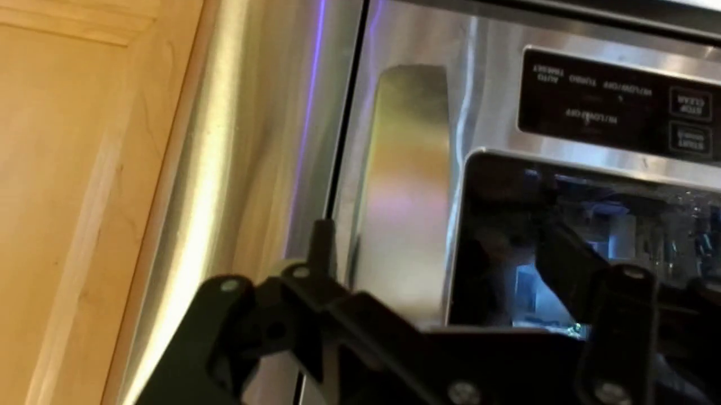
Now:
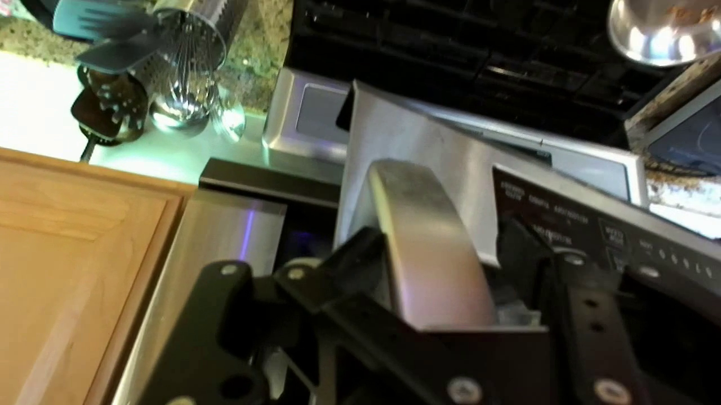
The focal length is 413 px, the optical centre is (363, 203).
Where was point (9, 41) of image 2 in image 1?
out of view
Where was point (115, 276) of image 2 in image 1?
[157, 89]
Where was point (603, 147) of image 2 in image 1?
out of view
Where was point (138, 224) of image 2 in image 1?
[174, 24]
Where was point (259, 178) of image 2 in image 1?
out of view
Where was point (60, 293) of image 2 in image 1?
[100, 109]
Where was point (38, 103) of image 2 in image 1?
out of view
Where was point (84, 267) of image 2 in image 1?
[121, 79]
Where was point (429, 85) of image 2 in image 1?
out of view
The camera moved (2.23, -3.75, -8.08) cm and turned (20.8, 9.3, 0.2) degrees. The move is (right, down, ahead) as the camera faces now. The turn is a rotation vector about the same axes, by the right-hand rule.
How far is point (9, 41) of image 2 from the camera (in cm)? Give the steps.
Match in image 1: out of view, so can't triangulate
Depth ≈ 80.8 cm
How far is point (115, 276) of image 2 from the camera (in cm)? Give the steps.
Match in image 1: (157, 89)
Lens distortion: small
Corrected for the turn = (157, 89) rotated by (-20.8, -9.3, -0.2) degrees = (74, 239)
Disparity in x = 74 − 115 = -41 px
Pixels from centre = 74 − 363 = -289 px
Depth = (focal length × move right − pixels from centre × move ahead) / disparity = (413 × 2.23 − (-289) × (-8.08)) / (-41) = (920.99 − 2335.12) / (-41) = -1414.13 / (-41) = 34.5 cm
